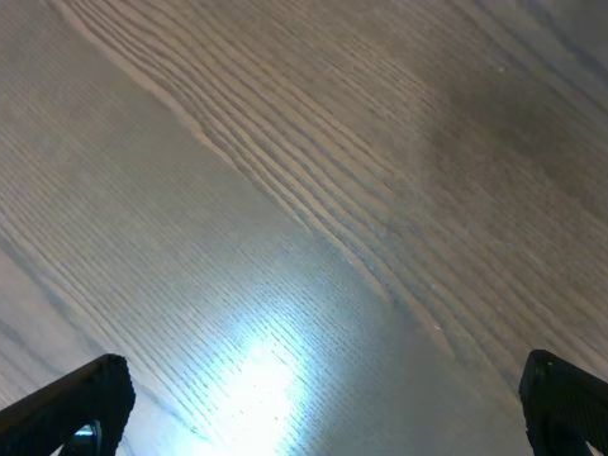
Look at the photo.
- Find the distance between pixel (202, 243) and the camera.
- about 13.3 in
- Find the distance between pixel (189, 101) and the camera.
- about 13.5 in
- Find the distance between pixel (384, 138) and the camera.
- about 12.3 in
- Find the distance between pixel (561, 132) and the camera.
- about 11.4 in
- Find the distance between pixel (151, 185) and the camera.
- about 13.7 in
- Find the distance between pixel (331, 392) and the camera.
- about 12.5 in
